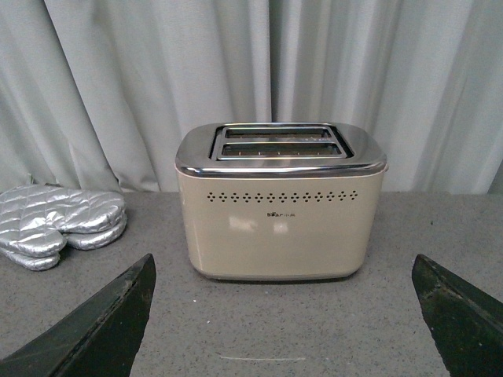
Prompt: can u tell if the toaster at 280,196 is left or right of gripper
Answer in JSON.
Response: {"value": "right"}

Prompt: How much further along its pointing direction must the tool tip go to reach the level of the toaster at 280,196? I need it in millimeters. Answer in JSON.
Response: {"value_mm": 223}

